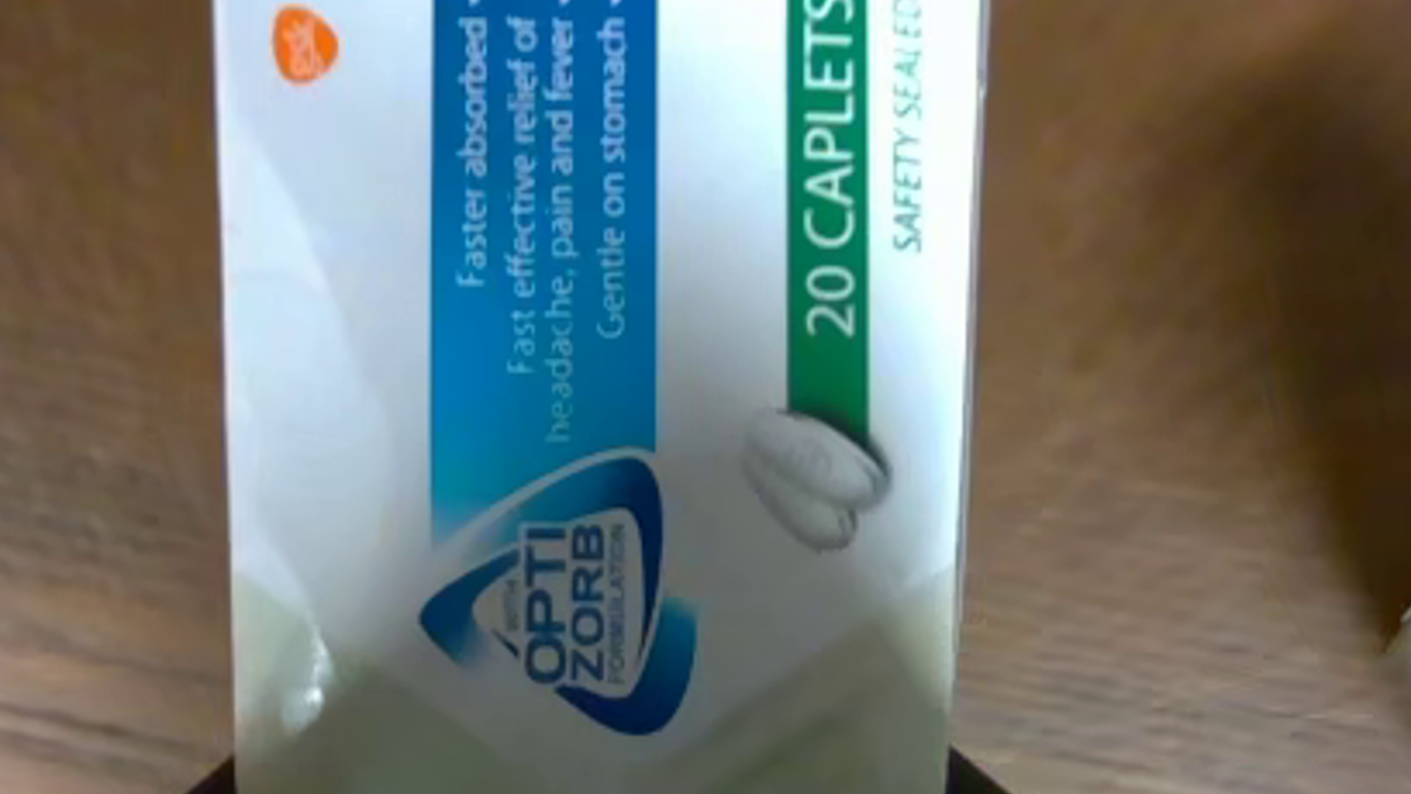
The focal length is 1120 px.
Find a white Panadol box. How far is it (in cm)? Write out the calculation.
Location: (605, 153)
Endpoints: (232, 478), (964, 478)
Size in the image = 964 - 232 = 732 px
Physical size: about 4.7 cm
Distance = focal length * physical size / size in the image = 1120 * 4.7 / 732 = 7.2 cm
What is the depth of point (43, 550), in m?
0.119
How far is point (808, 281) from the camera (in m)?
0.072
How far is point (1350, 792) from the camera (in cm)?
12.3
